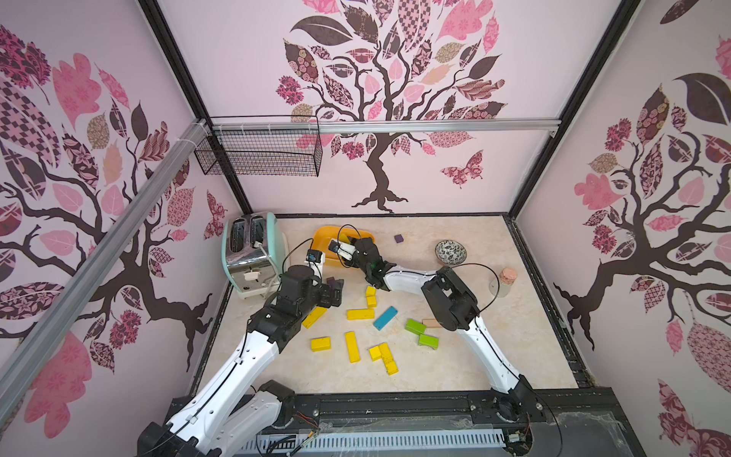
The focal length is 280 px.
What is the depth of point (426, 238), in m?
1.158
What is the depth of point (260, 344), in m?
0.505
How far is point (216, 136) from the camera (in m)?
0.938
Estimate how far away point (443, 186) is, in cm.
117.8
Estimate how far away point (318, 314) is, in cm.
92.9
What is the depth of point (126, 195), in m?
0.638
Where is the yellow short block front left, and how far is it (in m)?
(325, 343), 0.857 m
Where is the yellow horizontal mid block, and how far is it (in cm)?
(351, 314), 93.2 cm
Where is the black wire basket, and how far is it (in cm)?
(298, 155), 83.8 cm
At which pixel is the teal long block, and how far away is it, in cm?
(380, 323), 91.4 cm
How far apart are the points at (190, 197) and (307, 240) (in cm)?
53.9
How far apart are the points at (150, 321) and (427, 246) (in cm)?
91.4
